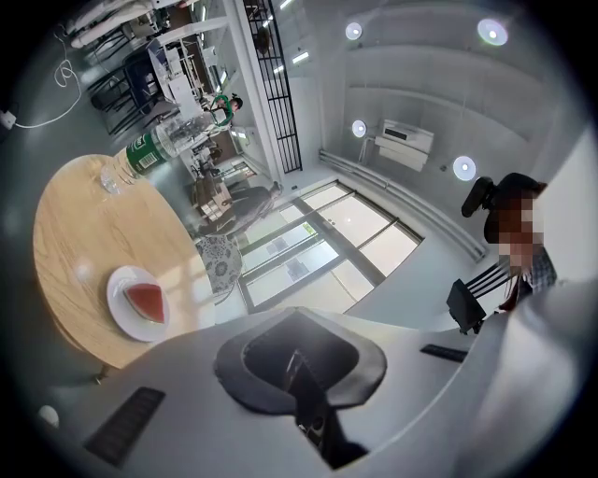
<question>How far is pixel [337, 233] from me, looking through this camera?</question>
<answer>3.21 metres.</answer>
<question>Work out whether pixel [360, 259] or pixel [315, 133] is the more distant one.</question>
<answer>Pixel [315, 133].</answer>
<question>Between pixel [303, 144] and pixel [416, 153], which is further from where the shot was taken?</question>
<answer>Pixel [303, 144].</answer>
